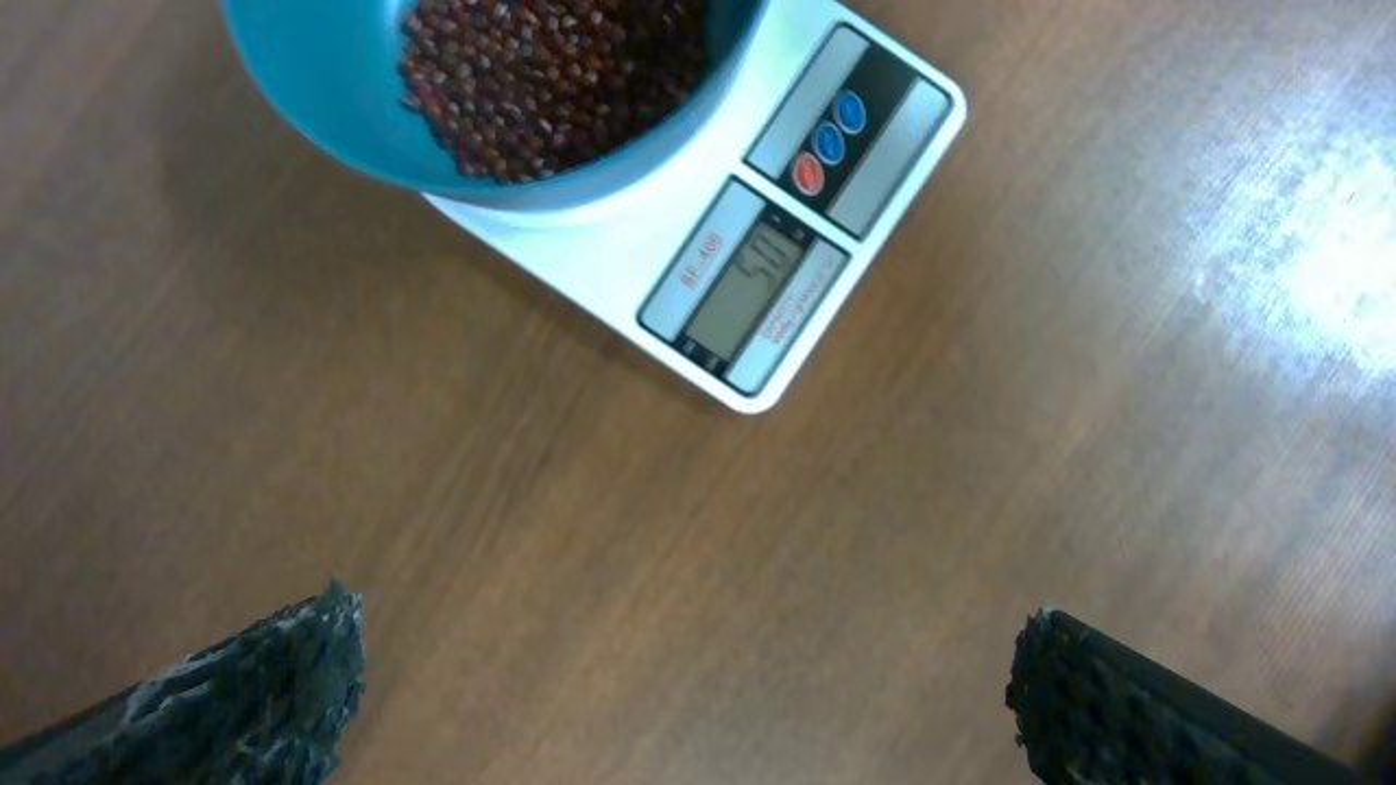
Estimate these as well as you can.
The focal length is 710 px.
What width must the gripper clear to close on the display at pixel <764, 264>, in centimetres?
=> 2.1 cm
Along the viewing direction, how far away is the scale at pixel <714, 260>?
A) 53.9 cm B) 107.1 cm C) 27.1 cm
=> C
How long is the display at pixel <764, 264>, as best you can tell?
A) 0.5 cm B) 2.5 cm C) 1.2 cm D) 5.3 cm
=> D
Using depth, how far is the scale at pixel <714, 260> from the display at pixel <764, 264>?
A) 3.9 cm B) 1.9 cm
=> B
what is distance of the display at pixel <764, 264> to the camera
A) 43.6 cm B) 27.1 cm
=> B
